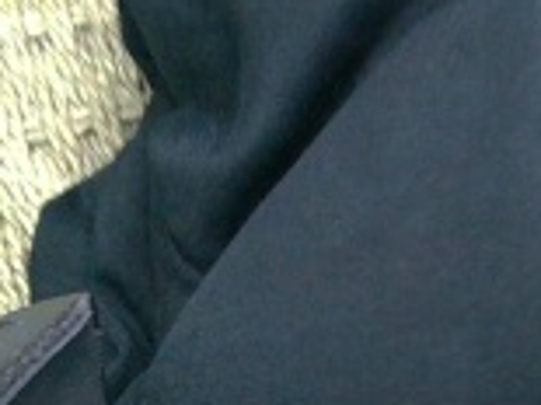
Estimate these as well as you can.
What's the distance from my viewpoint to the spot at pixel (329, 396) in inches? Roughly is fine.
Approximately 4 inches.
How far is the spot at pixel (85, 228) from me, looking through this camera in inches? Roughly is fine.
I'd estimate 7 inches.
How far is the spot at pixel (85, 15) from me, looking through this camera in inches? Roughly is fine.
Around 8 inches.
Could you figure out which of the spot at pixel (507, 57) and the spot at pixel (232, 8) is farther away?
The spot at pixel (232, 8) is the more distant one.
